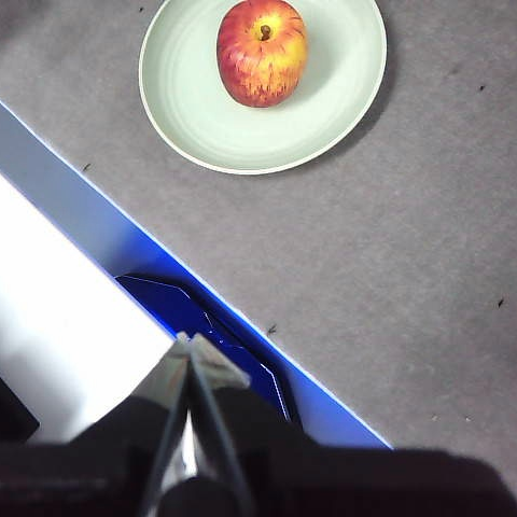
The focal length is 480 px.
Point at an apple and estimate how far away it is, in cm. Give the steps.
Position in the image: (263, 50)
Endpoints: (217, 53), (307, 53)
Span in pixels = 307 − 217 = 90 px
Physical span ≈ 6.8 cm
Distance = focal length × physical span / span in pixels = 480 × 6.8 / 90 = 36.3 cm
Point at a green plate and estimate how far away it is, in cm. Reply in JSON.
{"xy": [204, 117], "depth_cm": 42.6}
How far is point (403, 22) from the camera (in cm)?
40.5
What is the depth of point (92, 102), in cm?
45.6
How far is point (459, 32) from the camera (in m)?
0.39
